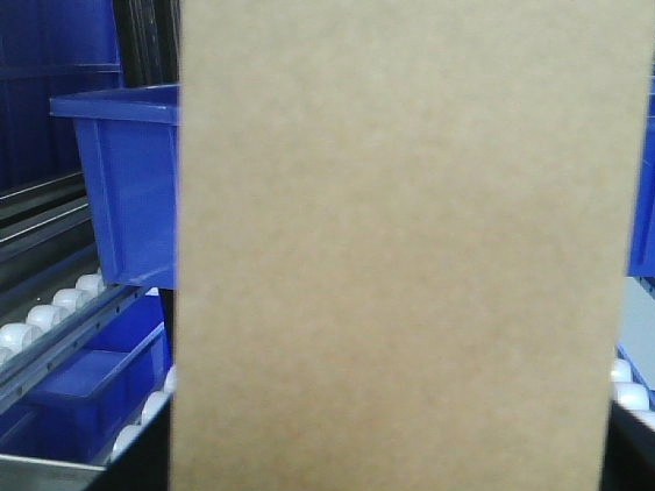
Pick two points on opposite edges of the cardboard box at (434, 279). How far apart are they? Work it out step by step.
Real span ≈ 5.5 cm
Edges: (177, 273), (621, 284)
Span in pixels = √((621 - 177)² + (284 - 273)²) = 444 px
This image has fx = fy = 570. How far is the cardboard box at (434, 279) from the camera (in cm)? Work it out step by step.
Depth = focal length · real span / span in pixels = 570 · 5.5 / 444 = 7.1 cm
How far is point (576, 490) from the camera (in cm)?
7.6
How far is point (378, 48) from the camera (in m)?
0.066
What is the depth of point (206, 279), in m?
0.072
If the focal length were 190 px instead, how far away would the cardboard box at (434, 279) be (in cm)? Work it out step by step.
Depth = focal length · real span / span in pixels = 190 · 5.5 / 444 = 2.4 cm
